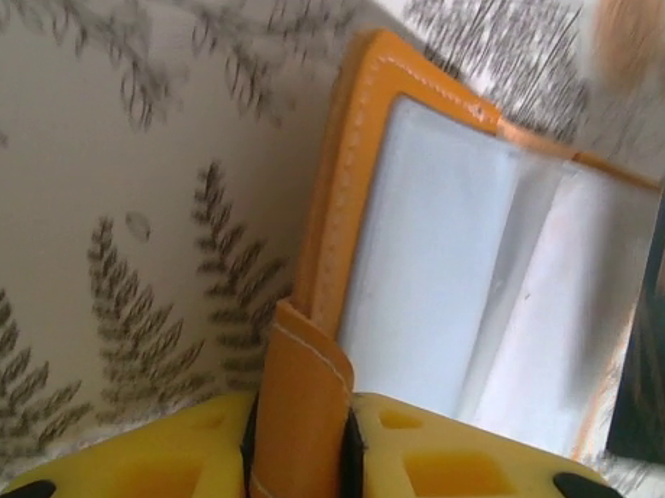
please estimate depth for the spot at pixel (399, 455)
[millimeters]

That's 70 mm.

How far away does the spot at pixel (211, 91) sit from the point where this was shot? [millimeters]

Roughly 88 mm.

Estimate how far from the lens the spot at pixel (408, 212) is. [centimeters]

The camera is 9.5 cm from the spot at pixel (408, 212).

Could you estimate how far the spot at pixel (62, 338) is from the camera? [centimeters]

It's 8.6 cm away.

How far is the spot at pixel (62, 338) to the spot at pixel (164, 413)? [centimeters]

Just about 2.6 cm.

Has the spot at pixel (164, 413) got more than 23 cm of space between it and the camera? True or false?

false

